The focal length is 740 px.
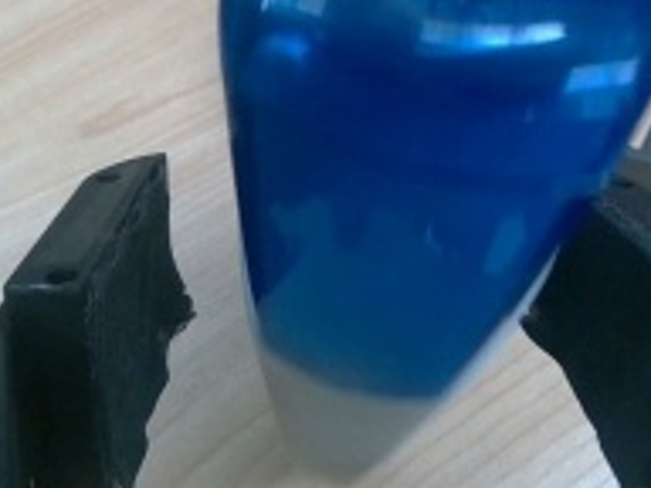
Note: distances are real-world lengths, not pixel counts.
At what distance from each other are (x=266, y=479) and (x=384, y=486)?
3.1 centimetres

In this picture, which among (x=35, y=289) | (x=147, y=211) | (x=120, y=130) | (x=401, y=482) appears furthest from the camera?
(x=120, y=130)

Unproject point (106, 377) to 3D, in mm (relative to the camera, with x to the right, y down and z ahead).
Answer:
(-23, 14, 78)

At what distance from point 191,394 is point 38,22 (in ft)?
0.455

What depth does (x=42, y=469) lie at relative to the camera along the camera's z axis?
79mm

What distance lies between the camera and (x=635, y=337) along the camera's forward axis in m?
0.087

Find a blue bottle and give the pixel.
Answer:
(452,72)

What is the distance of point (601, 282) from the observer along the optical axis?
0.094 m

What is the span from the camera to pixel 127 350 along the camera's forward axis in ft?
0.279

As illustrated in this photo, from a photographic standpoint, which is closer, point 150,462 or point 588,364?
point 588,364

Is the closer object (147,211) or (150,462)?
(147,211)

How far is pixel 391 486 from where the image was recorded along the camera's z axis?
0.196 m

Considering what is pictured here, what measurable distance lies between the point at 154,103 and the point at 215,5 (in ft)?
0.141

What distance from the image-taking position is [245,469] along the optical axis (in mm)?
196

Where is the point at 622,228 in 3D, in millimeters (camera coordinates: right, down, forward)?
(35, -2, 90)

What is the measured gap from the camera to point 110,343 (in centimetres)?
7.9

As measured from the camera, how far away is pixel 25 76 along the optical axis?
0.236 meters
